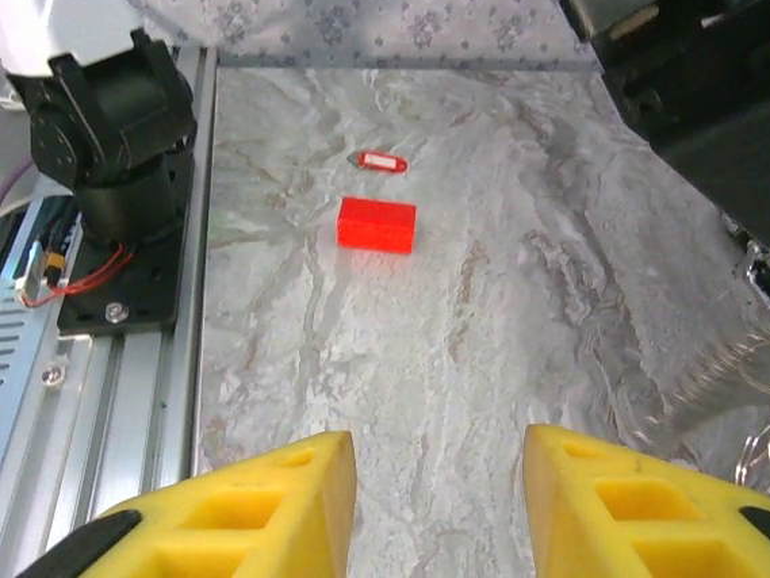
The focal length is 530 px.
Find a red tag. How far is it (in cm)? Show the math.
Location: (382, 161)
Edge pixels: (356, 157), (407, 166)
Size in the image = sqrt((407 - 356)**2 + (166 - 157)**2) = 52 px
Actual size ~ 4.9 cm
Depth = focal length * actual size / size in the image = 530 * 4.9 / 52 = 49.9 cm
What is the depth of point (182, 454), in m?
0.30
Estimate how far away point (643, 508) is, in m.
0.07
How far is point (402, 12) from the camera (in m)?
0.66
